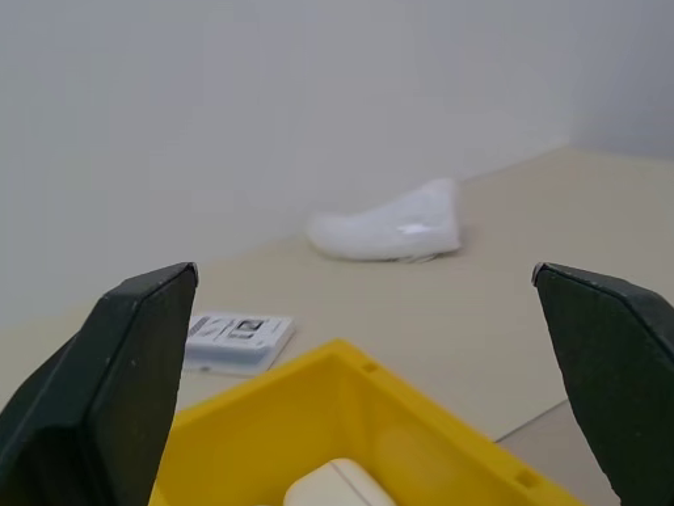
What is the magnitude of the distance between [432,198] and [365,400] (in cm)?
32.5

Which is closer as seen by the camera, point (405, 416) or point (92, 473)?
point (92, 473)

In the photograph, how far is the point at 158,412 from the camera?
0.076 m

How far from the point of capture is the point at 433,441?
7.75 inches

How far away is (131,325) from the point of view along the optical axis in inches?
2.69

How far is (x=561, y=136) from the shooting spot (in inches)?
31.31

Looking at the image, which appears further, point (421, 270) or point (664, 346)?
point (421, 270)

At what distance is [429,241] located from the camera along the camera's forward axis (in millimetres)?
508

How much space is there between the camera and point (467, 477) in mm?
185

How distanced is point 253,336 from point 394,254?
0.183m

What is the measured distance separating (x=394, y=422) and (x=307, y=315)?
0.215 metres

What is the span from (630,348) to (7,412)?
0.271 ft

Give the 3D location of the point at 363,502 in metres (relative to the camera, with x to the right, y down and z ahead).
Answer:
(0.011, 0.101, 0.209)

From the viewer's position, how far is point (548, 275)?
99 mm

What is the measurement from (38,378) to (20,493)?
0.043ft

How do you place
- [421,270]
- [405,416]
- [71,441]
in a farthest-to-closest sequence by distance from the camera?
[421,270]
[405,416]
[71,441]

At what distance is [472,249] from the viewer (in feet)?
1.716

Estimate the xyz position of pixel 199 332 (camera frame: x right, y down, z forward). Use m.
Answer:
(-0.109, 0.063, 0.408)

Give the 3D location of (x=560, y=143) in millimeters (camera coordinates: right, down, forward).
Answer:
(340, -167, 797)

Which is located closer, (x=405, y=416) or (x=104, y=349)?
(x=104, y=349)

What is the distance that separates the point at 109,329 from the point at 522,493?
14.5 cm

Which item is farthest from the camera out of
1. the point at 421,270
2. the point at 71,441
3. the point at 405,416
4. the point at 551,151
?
the point at 551,151

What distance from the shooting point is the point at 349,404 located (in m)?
0.243
